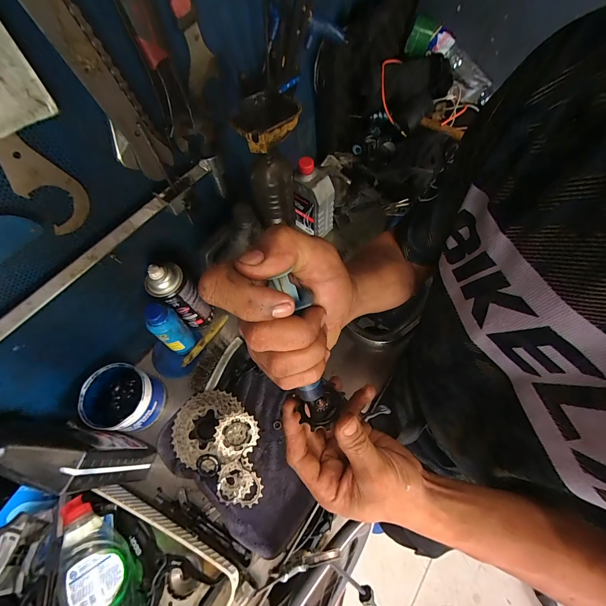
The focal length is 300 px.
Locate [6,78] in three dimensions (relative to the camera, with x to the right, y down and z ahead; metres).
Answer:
(-0.264, -0.200, 0.264)

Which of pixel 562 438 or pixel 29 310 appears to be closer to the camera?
pixel 562 438

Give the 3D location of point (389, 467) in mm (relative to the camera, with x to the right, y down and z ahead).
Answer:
(69, 132, 237)

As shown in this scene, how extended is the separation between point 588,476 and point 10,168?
1.847 feet

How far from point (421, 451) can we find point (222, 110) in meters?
0.639

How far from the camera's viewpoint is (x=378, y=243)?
0.382 metres

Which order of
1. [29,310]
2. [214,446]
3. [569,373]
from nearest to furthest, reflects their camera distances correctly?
[569,373] → [29,310] → [214,446]

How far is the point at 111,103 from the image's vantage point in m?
0.329

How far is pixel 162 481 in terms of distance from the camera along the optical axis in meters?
0.502

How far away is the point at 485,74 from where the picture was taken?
0.738m

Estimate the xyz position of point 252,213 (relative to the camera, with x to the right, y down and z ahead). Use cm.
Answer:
(-8.6, -15.3, 50.6)

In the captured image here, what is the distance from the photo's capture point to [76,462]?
1.139 ft

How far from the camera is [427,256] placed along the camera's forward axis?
0.348m

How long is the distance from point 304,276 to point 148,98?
33.9 centimetres

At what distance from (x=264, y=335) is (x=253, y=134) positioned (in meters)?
0.325

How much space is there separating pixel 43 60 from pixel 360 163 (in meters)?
0.622

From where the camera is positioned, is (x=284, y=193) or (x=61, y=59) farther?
(x=284, y=193)

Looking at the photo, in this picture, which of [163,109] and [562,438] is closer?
[562,438]

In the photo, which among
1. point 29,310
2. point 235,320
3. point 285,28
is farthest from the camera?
point 235,320

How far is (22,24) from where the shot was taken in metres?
0.252

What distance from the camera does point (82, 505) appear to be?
1.299ft

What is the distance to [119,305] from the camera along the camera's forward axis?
1.648 ft

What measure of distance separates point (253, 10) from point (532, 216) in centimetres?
55.5
